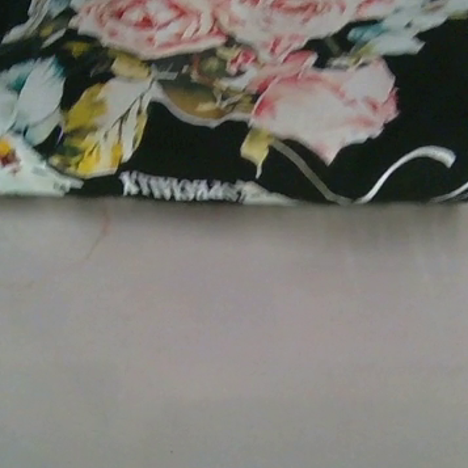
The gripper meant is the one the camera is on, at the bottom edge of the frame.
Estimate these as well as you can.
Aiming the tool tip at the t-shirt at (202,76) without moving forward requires 16 millimeters to the left and 55 millimeters up.
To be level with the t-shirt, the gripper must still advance 125 millimeters.
